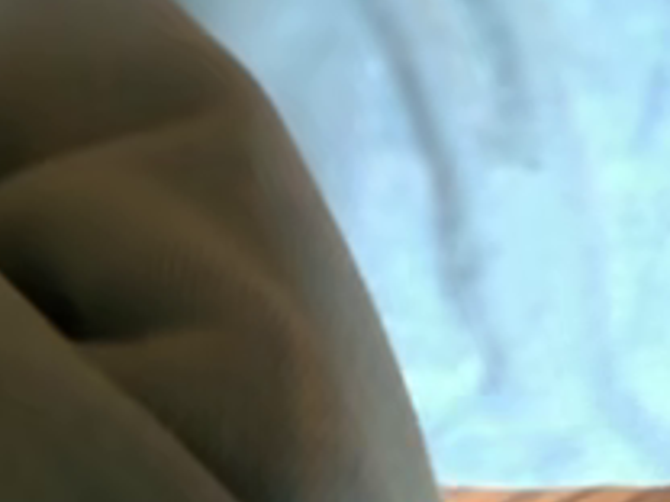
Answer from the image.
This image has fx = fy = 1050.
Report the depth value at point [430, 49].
Roughly 236 mm from the viewpoint.

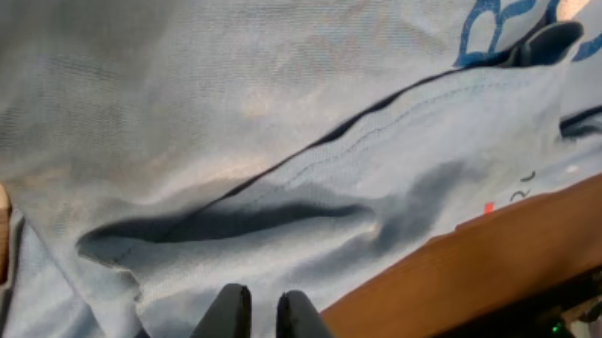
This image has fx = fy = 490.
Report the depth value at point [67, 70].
Roughly 116 mm from the viewpoint.

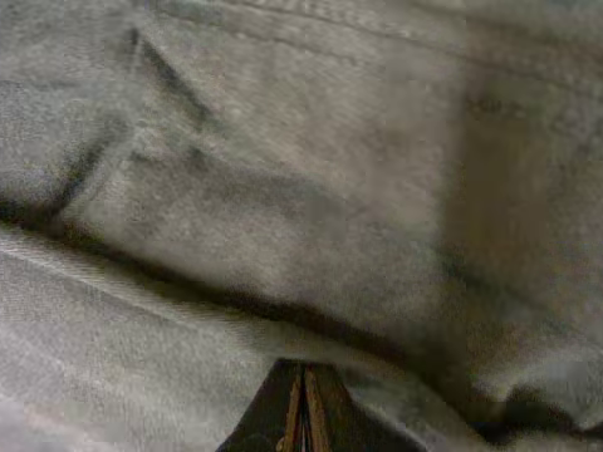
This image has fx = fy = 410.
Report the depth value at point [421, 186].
Roughly 86 mm from the viewpoint.

